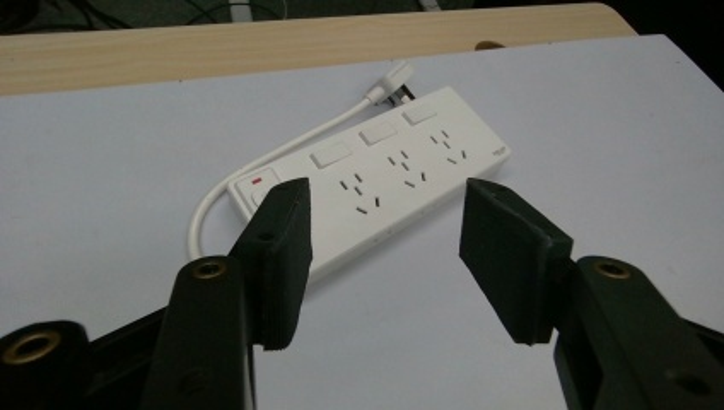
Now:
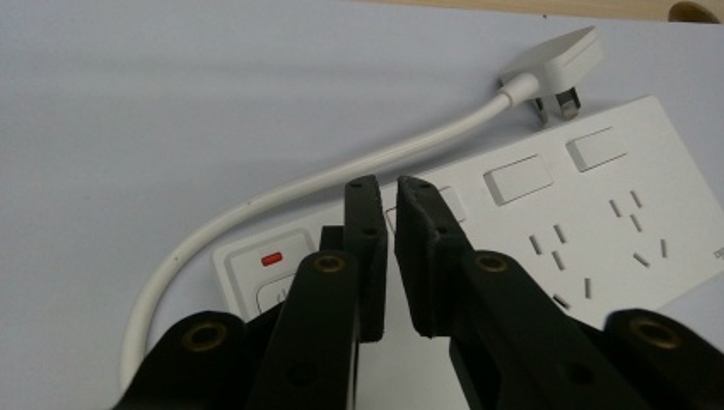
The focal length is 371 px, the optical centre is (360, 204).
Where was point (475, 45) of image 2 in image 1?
[353, 80]
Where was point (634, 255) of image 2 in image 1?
[447, 159]
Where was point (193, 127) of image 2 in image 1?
[206, 142]
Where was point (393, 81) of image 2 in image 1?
[310, 105]
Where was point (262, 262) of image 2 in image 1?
[252, 182]
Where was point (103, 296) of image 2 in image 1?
[173, 224]
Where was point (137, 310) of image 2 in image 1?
[192, 225]
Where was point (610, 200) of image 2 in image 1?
[430, 136]
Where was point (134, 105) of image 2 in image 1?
[173, 136]
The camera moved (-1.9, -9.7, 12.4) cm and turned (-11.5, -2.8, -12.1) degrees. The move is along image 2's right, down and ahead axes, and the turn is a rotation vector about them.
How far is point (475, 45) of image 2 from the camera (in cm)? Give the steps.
Same point in image 1: (353, 80)
Lens distortion: small
With the camera's turn undone = (353, 80) rotated by (11.5, 2.8, 12.1) degrees = (408, -6)
Disparity in x = 408 - 475 = -67 px
Pixels from centre = 408 - 360 = 48 px
Depth = (focal length * move right - pixels from centre * move ahead) / disparity = (371 * (-1.9) - 48 * 12.4) / (-67) = (-704.9 - 595.2) / (-67) = -1300.1 / (-67) = 19.4 cm
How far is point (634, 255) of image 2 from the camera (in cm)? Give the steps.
Same point in image 1: (447, 159)
Lens distortion: small
With the camera's turn undone = (447, 159) rotated by (11.5, 2.8, 12.1) degrees = (486, 103)
Disparity in y = 103 - 255 = -152 px
Pixels from centre = 103 - 204 = -101 px
Depth = (focal length * move down - pixels from centre * move ahead) / disparity = (371 * (-9.7) - (-101) * 12.4) / (-152) = (-3598.7 - (-1252.4)) / (-152) = -2346.3 / (-152) = 15.4 cm
